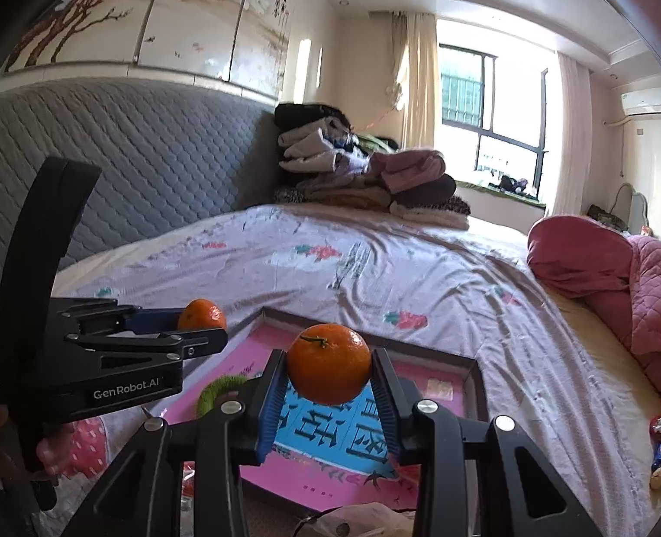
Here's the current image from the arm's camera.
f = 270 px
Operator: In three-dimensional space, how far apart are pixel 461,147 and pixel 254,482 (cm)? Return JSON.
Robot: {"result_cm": 355.9}
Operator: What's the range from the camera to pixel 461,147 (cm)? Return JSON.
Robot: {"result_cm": 278.7}
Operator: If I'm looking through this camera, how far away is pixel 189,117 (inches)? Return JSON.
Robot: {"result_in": 30.7}
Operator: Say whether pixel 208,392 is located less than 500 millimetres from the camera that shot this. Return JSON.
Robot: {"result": true}
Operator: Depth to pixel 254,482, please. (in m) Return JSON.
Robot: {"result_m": 0.154}
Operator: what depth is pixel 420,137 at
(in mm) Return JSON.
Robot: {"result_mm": 2205}
